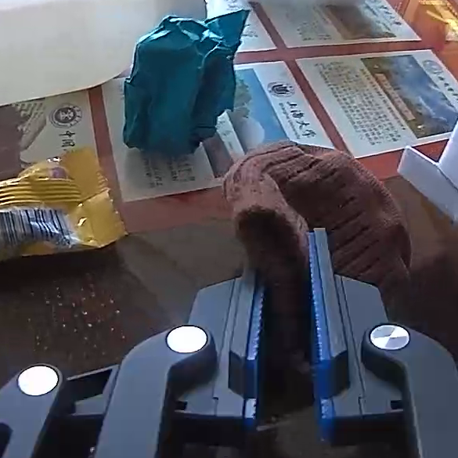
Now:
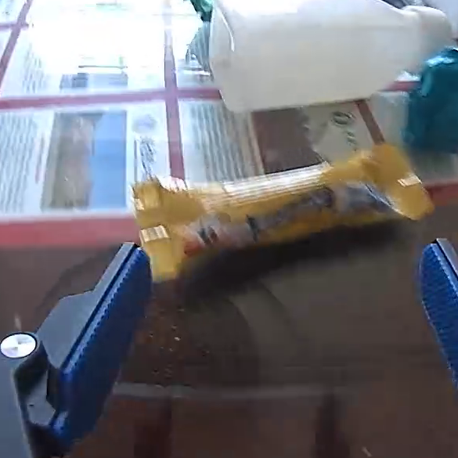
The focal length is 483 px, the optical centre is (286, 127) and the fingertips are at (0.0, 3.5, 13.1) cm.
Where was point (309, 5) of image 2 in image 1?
out of view
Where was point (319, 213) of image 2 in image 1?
out of view
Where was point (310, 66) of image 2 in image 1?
[11, 58]
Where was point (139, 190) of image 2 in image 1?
out of view
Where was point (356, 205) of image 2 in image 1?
[8, 236]
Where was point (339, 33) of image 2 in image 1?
[38, 13]
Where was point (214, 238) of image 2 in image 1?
out of view
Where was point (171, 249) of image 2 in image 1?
out of view
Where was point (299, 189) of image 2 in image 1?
out of view
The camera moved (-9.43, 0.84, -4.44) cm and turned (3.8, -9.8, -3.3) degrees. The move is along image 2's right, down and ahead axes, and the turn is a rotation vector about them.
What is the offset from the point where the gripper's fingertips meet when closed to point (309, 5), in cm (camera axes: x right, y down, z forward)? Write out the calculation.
In image 1: out of view, so can't triangulate
Depth ≈ 23.7 cm
Right of the camera ≈ 1.1 cm
Down from the camera ≈ -6.2 cm
Offset = (right, down, depth) − fingertips = (1.1, -6.2, 23.7) − (0.0, 3.5, 13.1) = (1.1, -9.7, 10.6) cm
Between the fingers? no
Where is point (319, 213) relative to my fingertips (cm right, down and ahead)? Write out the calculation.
In image 1: out of view, so can't triangulate
Depth ≈ 18.4 cm
Right of the camera = (x − centre x) × depth / focal length = (319 − 286) × 18.4 / 483 = 1.3 cm
Down from the camera = (y − centre y) × depth / focal length = (213 − 127) × 18.4 / 483 = 3.3 cm
Offset = (right, down, depth) − fingertips = (1.3, 3.3, 18.4) − (0.0, 3.5, 13.1) = (1.3, -0.2, 5.3) cm
Between the fingers? no
